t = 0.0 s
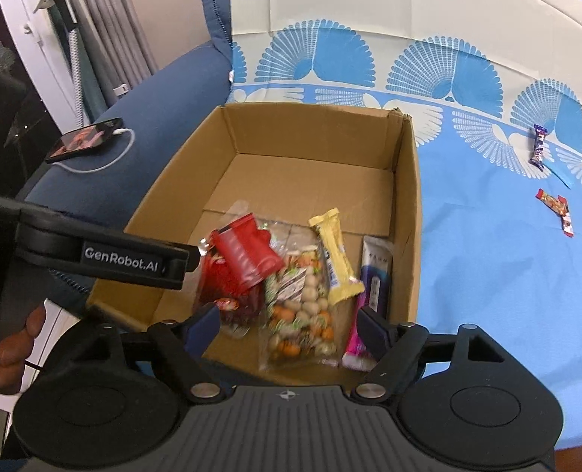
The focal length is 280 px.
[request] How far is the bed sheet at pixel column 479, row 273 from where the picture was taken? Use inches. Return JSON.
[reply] {"result_in": 12.2}
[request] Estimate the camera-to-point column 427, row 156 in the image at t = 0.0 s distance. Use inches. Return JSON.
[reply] {"result_in": 17.7}
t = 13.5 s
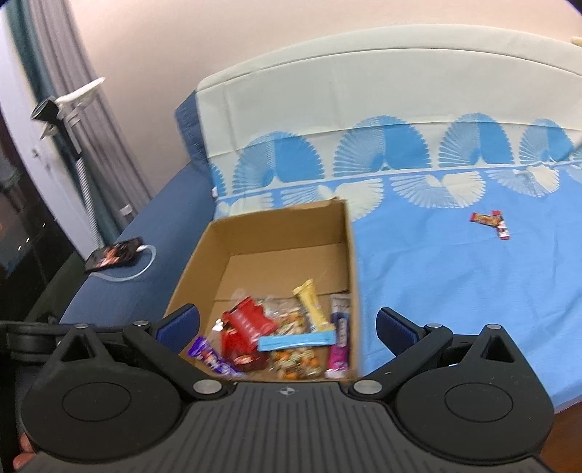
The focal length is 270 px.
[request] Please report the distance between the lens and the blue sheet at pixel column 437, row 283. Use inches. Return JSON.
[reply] {"result_in": 17.0}
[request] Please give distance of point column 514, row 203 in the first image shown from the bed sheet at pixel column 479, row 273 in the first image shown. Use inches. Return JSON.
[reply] {"result_in": 7.0}
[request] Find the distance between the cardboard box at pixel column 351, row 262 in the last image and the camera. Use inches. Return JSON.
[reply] {"result_in": 14.6}
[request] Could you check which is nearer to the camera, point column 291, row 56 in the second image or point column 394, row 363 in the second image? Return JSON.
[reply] {"result": "point column 394, row 363 in the second image"}
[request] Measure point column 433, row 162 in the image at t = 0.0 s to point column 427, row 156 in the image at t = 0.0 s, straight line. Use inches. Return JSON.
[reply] {"result_in": 0.7}
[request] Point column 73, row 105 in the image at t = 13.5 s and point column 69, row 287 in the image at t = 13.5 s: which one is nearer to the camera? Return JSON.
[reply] {"result": "point column 73, row 105 in the image at t = 13.5 s"}
